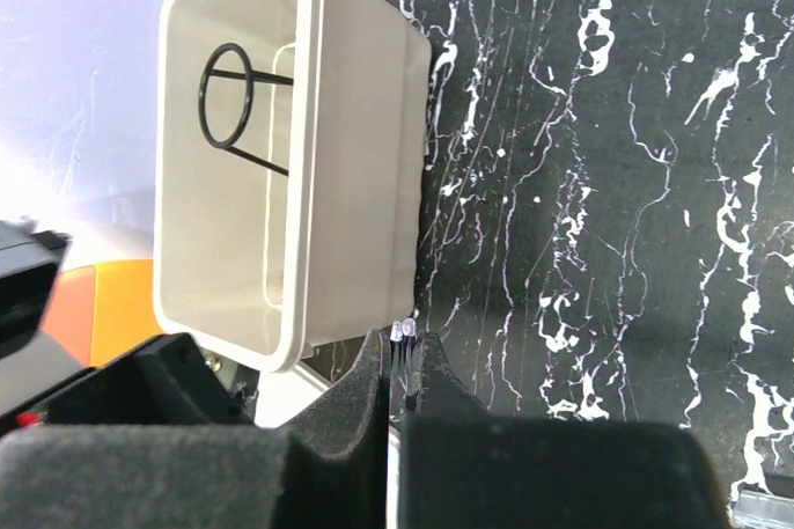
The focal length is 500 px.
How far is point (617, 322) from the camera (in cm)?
32.8
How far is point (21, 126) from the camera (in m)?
0.59
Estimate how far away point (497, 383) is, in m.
0.39
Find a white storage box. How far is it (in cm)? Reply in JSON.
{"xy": [270, 271], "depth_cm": 51.8}
